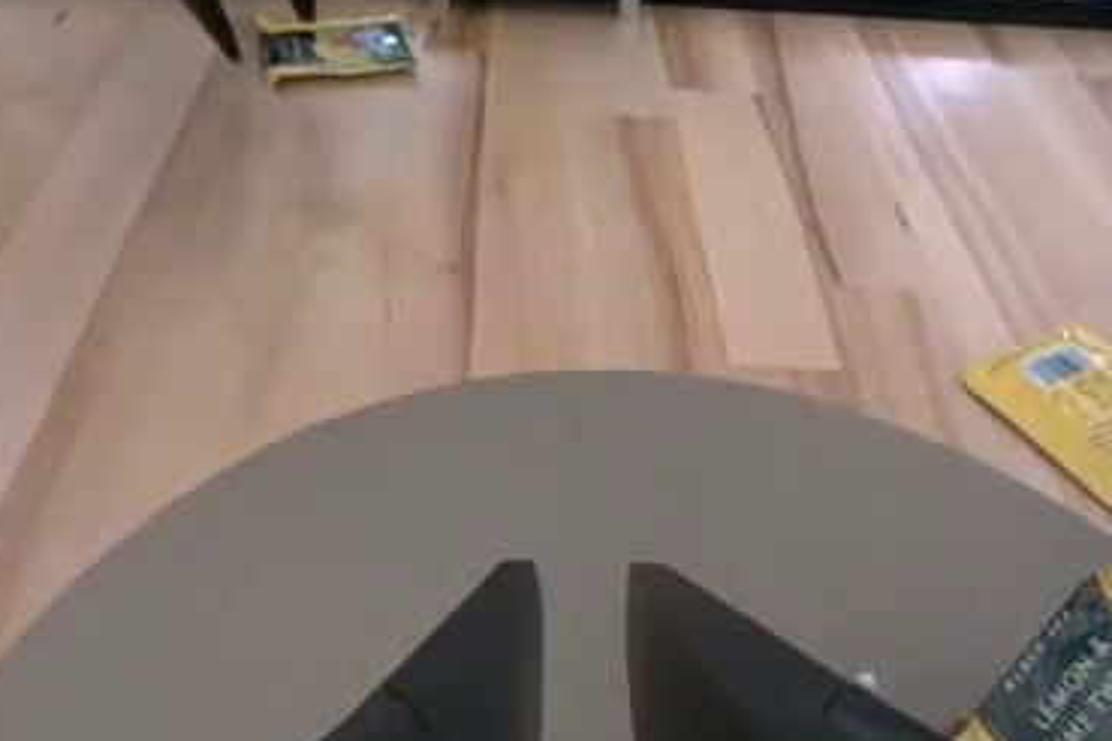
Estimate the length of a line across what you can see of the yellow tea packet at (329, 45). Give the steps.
Actual span ≈ 7.5 cm
Endpoints: (259, 52), (403, 39)
Span in the image = sqrt((403 - 259)^2 + (52 - 39)^2) = 145 px
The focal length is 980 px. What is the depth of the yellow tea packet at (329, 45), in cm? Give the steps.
Distance from the camera = focal length * actual span / span in the image = 980 * 7.5 / 145 = 50.7 cm
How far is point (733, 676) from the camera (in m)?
0.077
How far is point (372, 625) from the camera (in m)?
0.270
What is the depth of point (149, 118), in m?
0.451
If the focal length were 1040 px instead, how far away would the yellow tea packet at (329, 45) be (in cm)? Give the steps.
Distance from the camera = focal length * actual span / span in the image = 1040 * 7.5 / 145 = 53.8 cm
